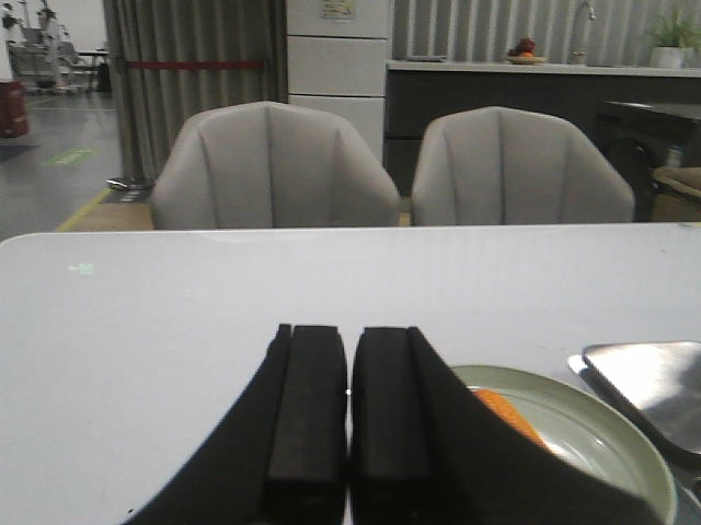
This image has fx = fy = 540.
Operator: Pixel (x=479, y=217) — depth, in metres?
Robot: ~1.213 m.
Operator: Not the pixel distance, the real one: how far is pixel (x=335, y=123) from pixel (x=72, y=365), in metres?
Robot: ~0.781 m.
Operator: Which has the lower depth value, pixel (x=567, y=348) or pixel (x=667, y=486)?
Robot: Pixel (x=667, y=486).
